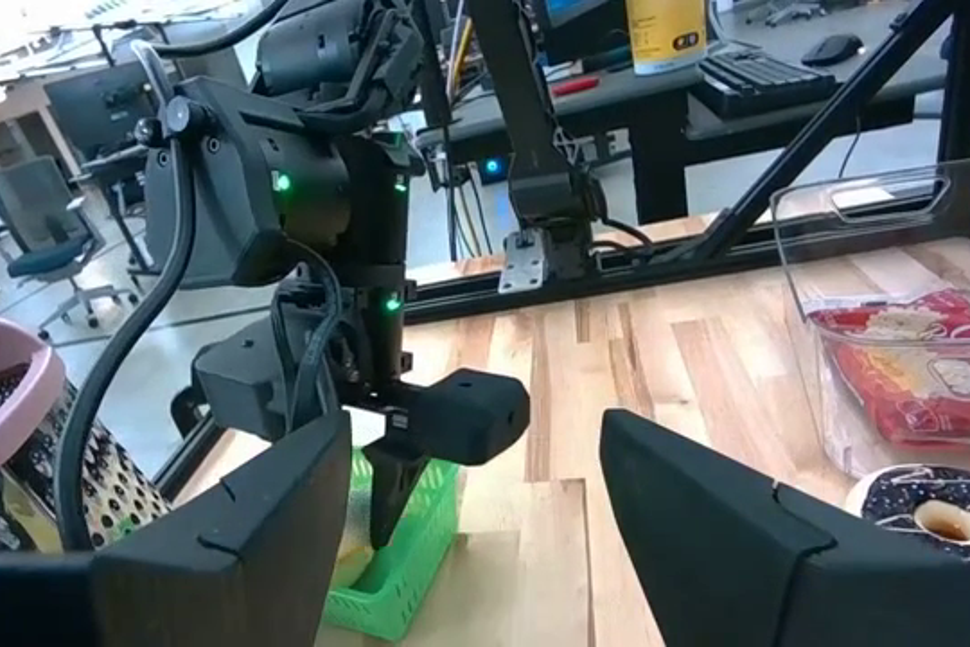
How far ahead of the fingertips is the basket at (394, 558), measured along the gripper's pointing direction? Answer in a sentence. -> The forward offset of the basket at (394, 558) from the gripper's fingertips along the gripper's pointing direction is 17.9 cm.
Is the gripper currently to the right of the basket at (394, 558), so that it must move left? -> yep
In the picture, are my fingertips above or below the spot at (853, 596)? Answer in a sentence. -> In the picture, the fingertips are above the spot at (853, 596).
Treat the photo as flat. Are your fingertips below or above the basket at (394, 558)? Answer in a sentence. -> In the photo, the fingertips are above the basket at (394, 558).
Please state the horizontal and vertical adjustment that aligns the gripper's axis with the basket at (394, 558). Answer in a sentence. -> To line the gripper up with the basket at (394, 558) in its own frame, it should move 3.0 cm to the left and 18.8 cm down.
